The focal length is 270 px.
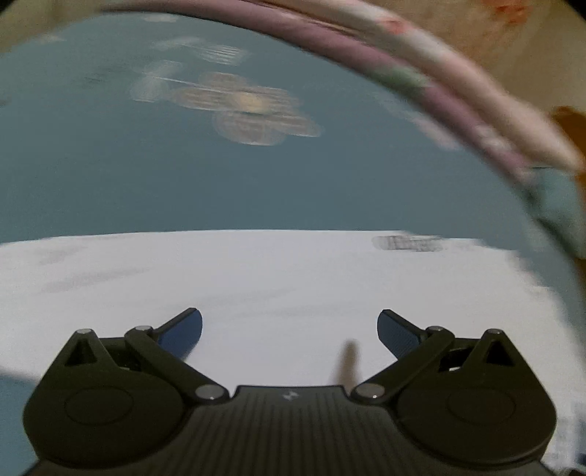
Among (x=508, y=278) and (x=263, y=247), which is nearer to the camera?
(x=263, y=247)

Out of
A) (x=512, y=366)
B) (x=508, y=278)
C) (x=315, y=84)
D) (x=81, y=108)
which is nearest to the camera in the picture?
(x=512, y=366)

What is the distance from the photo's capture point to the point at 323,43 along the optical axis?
1.857ft

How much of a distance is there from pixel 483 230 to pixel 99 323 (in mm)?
560

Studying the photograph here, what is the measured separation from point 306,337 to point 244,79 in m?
0.38

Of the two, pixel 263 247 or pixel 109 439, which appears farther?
pixel 263 247

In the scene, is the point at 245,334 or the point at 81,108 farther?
the point at 81,108

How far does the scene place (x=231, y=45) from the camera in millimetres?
450

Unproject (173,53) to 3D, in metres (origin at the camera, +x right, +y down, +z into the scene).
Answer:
(-0.201, -0.332, 0.346)

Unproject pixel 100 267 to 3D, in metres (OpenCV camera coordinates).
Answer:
(-0.122, 0.012, 0.144)

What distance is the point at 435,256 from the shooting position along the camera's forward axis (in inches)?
11.51

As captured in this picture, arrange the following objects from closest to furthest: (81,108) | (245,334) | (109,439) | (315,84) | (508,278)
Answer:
(109,439), (245,334), (81,108), (508,278), (315,84)

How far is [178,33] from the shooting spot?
1.378 feet

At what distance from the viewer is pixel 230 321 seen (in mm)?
163

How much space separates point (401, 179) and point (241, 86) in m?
0.27

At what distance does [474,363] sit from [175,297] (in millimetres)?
158

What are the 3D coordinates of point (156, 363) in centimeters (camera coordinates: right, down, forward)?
(-4.2, 3.6, 7.2)

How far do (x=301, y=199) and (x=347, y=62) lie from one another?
22.91 inches

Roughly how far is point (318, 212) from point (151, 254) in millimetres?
152

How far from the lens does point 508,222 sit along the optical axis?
1.787 ft

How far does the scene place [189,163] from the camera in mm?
222

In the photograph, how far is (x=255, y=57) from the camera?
0.45 m

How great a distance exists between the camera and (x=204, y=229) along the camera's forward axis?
19.3cm
